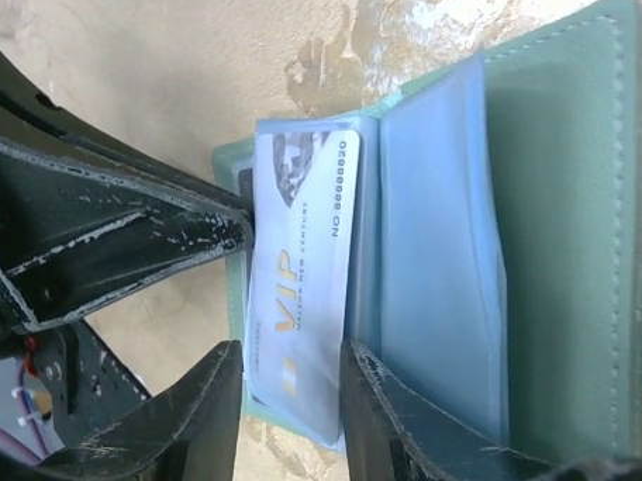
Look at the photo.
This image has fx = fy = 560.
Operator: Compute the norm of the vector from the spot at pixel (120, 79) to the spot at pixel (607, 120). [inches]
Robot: My estimate is 8.9 in.
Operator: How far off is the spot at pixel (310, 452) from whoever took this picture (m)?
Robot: Close to 0.203 m.
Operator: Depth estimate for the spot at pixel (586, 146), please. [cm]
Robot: Somewhere near 10.7 cm.
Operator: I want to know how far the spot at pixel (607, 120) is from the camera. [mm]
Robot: 104 mm or so.
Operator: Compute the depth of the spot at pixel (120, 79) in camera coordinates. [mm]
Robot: Estimated at 265 mm.
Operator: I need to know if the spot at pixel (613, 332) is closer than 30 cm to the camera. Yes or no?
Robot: Yes
